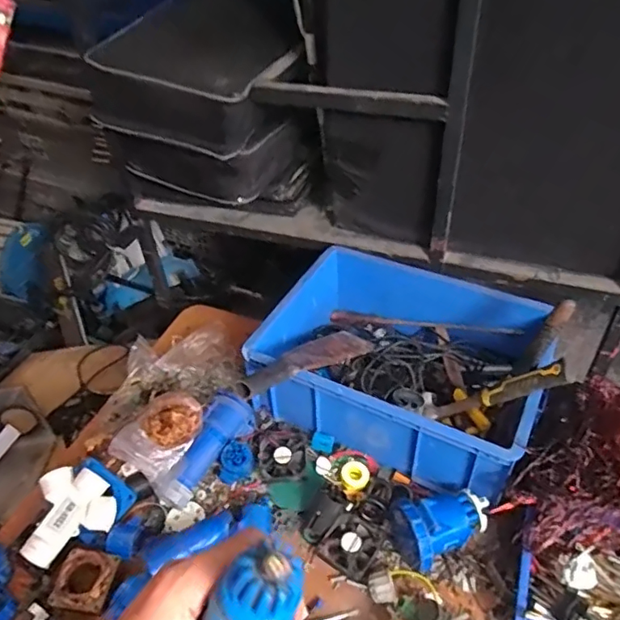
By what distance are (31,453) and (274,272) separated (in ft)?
3.550

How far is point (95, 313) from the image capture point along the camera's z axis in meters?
1.930

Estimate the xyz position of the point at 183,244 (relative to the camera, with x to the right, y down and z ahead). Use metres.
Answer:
(-0.476, -0.246, 2.076)

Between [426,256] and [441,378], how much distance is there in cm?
25.3

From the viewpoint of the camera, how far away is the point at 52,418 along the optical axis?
1.451m

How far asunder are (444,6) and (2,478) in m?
1.345

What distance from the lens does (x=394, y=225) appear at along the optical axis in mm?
1193

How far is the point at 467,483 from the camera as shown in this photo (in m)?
0.864

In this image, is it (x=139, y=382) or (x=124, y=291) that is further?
(x=124, y=291)

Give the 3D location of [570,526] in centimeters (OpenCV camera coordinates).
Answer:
(37.2, 31.0, 77.7)

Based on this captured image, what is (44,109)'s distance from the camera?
2.146 m

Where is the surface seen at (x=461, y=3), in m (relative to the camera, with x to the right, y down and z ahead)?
(0.227, -0.458, 0.820)

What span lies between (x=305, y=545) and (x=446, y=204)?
2.156 feet

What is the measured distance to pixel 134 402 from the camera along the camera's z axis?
112.6cm

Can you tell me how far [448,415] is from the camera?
97.7 centimetres

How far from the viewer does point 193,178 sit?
4.010 ft

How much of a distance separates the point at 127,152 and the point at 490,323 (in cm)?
91.1

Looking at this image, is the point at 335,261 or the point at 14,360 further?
the point at 14,360

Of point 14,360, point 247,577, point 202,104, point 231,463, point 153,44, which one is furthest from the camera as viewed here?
point 14,360

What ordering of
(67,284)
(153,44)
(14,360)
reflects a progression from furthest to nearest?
1. (67,284)
2. (14,360)
3. (153,44)

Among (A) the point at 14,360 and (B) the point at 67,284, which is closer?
(A) the point at 14,360

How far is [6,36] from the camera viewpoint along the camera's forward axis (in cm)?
143.8

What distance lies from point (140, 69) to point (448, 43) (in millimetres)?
601
